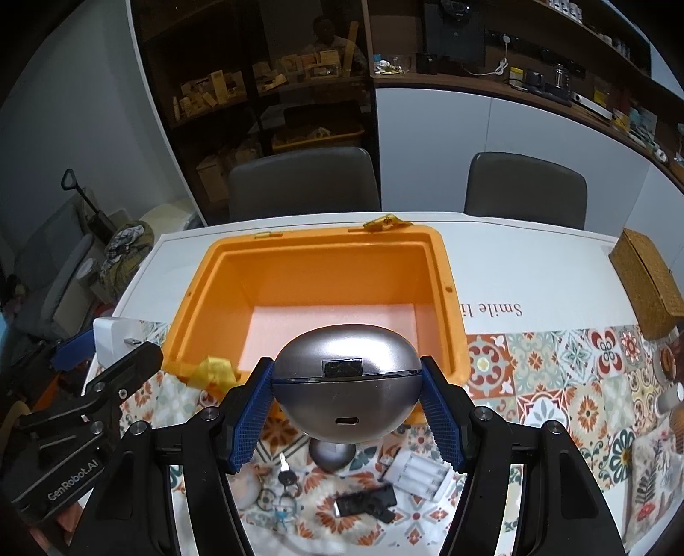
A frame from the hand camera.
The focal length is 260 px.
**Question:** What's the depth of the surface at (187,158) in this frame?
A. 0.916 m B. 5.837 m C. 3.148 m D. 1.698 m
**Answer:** A

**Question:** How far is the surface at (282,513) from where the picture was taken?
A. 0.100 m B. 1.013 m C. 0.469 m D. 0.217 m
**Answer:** D

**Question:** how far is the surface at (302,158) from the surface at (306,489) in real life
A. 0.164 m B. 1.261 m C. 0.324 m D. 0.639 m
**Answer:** D

